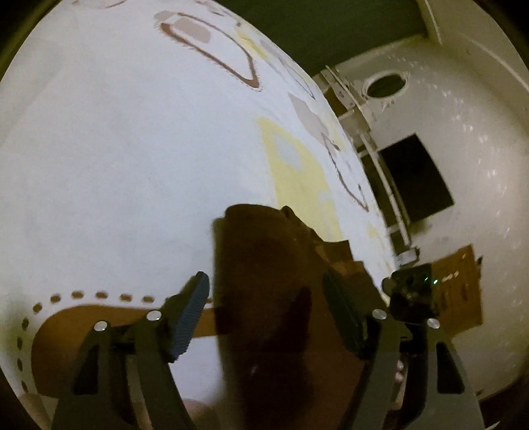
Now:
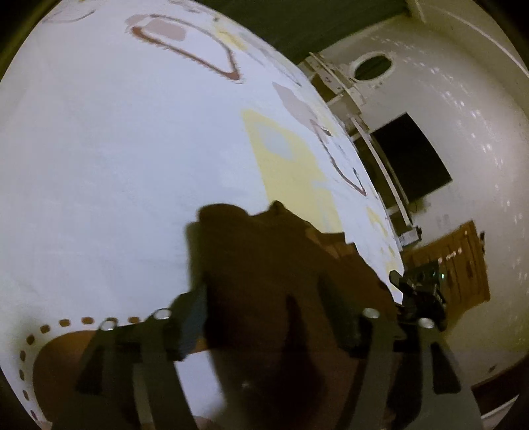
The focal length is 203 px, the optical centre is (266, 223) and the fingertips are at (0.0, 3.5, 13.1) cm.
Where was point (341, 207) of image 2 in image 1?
[343, 220]
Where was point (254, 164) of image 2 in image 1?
[268, 169]
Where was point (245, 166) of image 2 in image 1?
[260, 171]
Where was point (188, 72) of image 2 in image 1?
[212, 75]
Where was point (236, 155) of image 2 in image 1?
[253, 159]
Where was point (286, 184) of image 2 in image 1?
[295, 192]
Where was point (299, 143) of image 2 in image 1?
[309, 153]
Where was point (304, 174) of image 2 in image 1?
[311, 183]
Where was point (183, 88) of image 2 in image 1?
[209, 89]
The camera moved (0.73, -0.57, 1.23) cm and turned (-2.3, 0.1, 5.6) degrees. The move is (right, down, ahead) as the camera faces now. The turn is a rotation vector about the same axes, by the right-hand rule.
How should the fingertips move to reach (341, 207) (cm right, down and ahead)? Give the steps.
Match in image 1: (343, 220)
Lens distortion: small
Without the rotation = (343, 220) rotated by (2.3, -0.1, -5.6) degrees = (342, 204)
Shift in y = 204 - 207 = -3 px, too small to triangulate
Depth by eye ≈ 31.9 cm
Right of the camera ≈ 12.4 cm
Down from the camera ≈ -2.6 cm
From the fingertips = (right, down, depth) - fingertips = (12.4, -2.6, 31.9) - (0.0, 3.5, 13.1) = (12.4, -6.1, 18.8) cm
Between the fingers? no
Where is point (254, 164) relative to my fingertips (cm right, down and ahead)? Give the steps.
Match in image 1: (268, 169)
Lens distortion: small
Without the rotation = (268, 169) rotated by (2.3, -0.1, -5.6) degrees = (262, 160)
Shift in x = 262 - 254 = 8 px, too small to triangulate
Depth by eye ≈ 18.4 cm
Right of the camera ≈ -1.1 cm
Down from the camera ≈ -5.5 cm
From the fingertips = (right, down, depth) - fingertips = (-1.1, -5.5, 18.4) - (0.0, 3.5, 13.1) = (-1.1, -9.0, 5.3) cm
Between the fingers? no
